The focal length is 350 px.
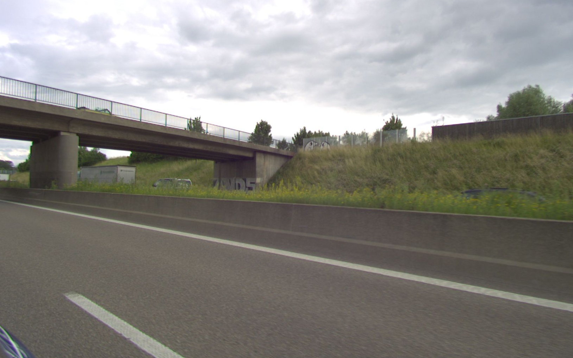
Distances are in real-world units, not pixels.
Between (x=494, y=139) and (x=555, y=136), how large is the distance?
4.64m

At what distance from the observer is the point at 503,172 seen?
90.8 ft

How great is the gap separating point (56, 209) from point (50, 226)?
771 cm

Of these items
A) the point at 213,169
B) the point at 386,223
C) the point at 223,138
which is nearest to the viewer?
the point at 386,223

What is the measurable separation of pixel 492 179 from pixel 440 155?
6.88 m

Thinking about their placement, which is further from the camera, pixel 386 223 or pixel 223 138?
pixel 223 138

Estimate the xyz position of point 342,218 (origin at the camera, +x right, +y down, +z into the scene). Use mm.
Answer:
(1127, 770, 7008)

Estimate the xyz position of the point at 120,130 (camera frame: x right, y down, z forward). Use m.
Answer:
(-13.25, -3.79, 28.34)

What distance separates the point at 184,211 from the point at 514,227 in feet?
28.2

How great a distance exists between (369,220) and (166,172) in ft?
221

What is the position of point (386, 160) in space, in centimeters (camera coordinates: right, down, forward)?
(1056, -186, 3669)

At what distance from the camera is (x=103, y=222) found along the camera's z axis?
12332 mm

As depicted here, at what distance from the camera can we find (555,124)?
3006 cm

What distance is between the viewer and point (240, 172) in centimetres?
4474

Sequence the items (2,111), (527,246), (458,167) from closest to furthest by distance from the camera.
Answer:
(527,246)
(2,111)
(458,167)

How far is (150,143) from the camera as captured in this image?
30.7 meters

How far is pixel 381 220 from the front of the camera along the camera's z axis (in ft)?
21.0

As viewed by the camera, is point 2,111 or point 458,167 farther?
point 458,167

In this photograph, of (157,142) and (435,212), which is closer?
(435,212)

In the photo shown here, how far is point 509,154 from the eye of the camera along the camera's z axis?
29140mm

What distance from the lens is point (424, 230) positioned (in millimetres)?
5884

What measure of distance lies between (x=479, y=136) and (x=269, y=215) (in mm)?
32597

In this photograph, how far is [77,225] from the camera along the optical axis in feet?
38.7
